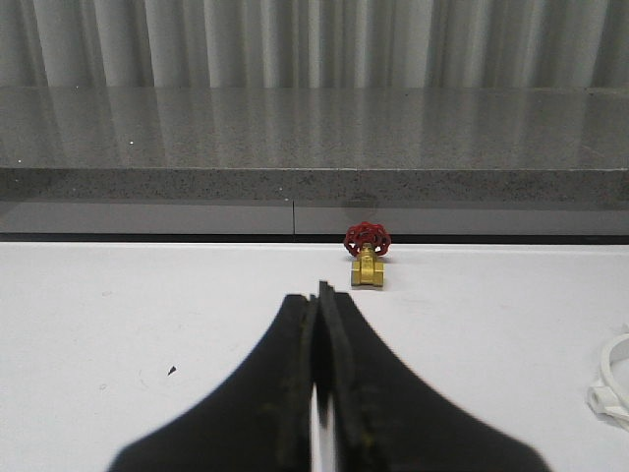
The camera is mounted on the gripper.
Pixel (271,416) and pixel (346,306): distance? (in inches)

1.8 in

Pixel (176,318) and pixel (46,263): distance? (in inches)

8.2 in

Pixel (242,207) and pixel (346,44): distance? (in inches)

24.4 in

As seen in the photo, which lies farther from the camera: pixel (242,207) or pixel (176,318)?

pixel (242,207)

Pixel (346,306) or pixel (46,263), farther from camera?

pixel (46,263)

